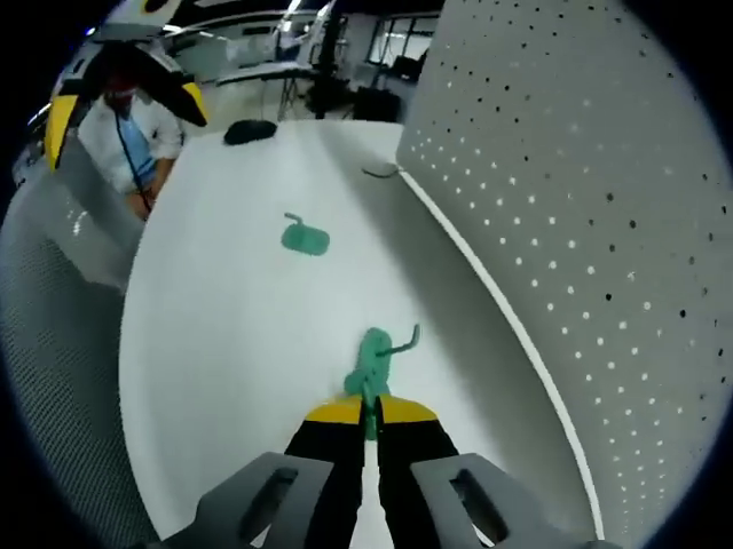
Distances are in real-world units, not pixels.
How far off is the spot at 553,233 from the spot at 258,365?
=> Close to 24.5 cm.
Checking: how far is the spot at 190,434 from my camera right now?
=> Roughly 10.4 cm.
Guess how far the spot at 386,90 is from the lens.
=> The depth is 184.1 cm.
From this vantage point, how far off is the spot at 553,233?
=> About 15.3 cm from the camera.
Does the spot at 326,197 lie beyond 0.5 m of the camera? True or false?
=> false
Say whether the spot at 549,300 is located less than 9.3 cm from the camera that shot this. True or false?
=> false
